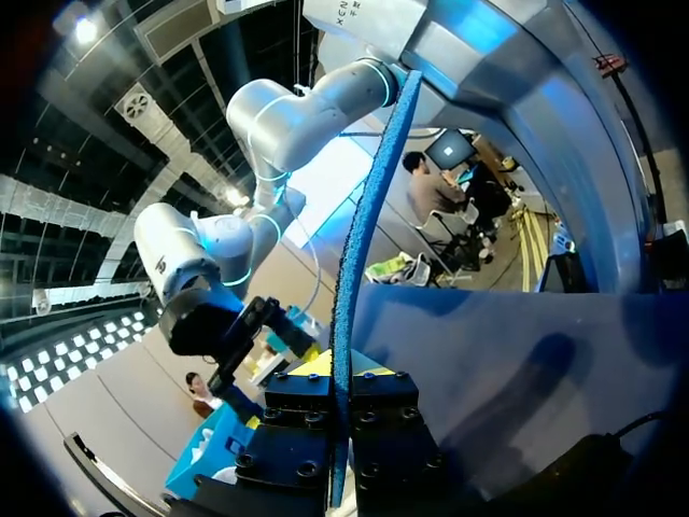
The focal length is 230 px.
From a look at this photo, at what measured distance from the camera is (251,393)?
7.412 ft

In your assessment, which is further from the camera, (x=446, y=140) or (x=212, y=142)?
(x=212, y=142)

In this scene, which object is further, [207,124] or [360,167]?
[207,124]

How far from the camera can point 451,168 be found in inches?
84.13

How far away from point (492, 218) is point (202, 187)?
5.515m

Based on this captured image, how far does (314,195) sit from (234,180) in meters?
4.452

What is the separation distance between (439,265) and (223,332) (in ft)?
6.757

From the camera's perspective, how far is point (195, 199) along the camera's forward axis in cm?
439.1

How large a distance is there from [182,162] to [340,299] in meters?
5.080

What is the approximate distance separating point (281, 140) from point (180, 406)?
2.659 m

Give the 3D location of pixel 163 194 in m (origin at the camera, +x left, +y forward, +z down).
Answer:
(3.711, 3.461, -1.437)

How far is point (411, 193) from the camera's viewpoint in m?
1.846

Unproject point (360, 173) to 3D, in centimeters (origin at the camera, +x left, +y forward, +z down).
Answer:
(-13.9, 171.3, -71.6)

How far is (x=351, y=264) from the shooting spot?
0.252ft

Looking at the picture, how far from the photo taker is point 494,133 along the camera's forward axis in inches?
14.47

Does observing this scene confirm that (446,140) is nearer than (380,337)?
No

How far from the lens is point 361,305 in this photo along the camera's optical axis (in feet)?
2.822

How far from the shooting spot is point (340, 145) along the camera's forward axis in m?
1.633

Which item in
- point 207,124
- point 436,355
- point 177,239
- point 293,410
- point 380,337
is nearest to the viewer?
point 293,410

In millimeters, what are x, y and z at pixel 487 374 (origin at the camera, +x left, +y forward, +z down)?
(-176, 212, 134)

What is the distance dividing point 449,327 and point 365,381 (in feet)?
1.074

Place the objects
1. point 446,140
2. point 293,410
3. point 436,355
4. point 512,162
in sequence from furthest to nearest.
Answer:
point 446,140, point 512,162, point 436,355, point 293,410

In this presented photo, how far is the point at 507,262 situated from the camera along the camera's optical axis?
4.619 ft
